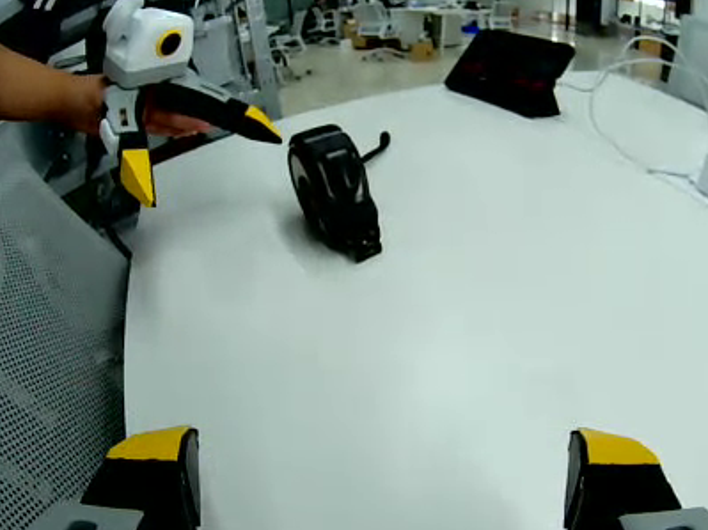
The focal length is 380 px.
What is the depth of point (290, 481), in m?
0.155
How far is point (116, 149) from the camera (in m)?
0.224
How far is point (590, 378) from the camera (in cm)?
18.6
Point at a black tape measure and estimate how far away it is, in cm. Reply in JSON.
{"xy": [327, 163], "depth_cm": 26.4}
